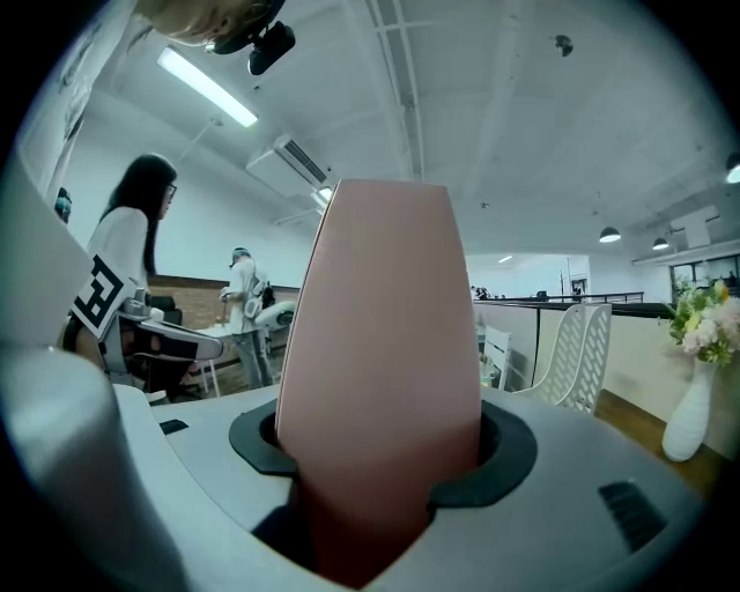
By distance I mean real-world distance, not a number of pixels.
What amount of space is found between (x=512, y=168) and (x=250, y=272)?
14.266 feet

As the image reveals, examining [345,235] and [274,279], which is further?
[274,279]

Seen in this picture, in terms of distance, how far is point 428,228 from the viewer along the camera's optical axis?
0.096 m

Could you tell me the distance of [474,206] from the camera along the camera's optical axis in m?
3.440

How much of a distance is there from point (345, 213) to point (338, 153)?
10.473 feet

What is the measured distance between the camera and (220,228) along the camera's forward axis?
2.148 meters

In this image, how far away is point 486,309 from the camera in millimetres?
1654

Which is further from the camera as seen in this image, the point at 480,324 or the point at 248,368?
the point at 480,324

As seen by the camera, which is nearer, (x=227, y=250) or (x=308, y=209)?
(x=227, y=250)

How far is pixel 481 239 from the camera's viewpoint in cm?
358.2

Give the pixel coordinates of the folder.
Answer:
(382, 348)

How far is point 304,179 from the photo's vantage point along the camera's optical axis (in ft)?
6.930

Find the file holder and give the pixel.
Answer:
[581,348]

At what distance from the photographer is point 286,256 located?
3.580 meters

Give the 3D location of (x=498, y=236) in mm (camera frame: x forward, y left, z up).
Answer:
(3405, -2739, 1322)

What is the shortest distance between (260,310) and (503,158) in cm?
420.9

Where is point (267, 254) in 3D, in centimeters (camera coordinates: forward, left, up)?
(311.9, 222.5, 79.5)

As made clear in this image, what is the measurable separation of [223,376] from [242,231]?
2.445 m

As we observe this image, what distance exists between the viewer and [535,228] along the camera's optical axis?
300.5 cm
